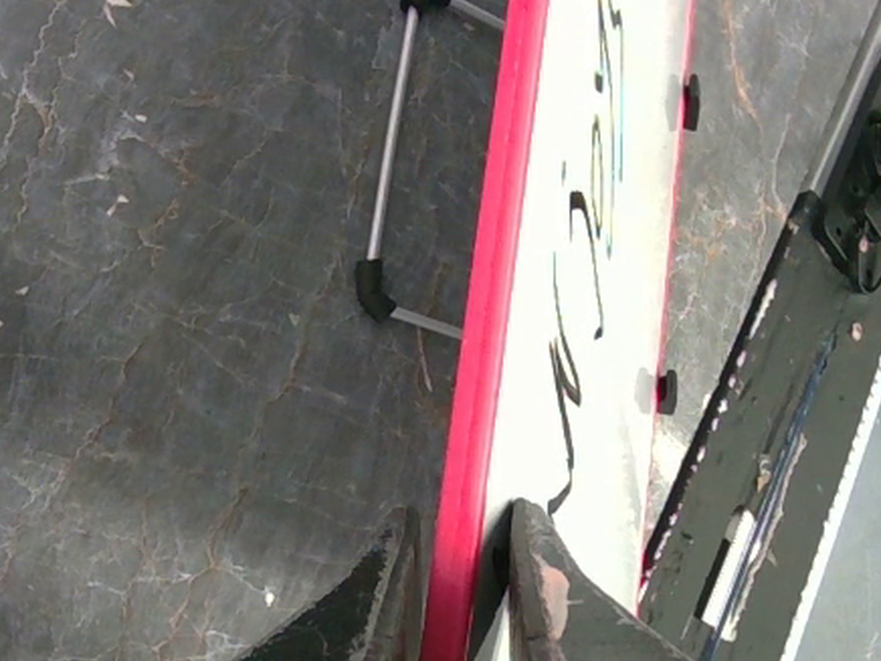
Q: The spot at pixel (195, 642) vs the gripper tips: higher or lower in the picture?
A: Lower
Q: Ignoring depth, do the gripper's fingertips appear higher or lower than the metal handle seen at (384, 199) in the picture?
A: Lower
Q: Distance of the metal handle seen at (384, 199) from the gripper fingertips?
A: Approximately 24.7 centimeters
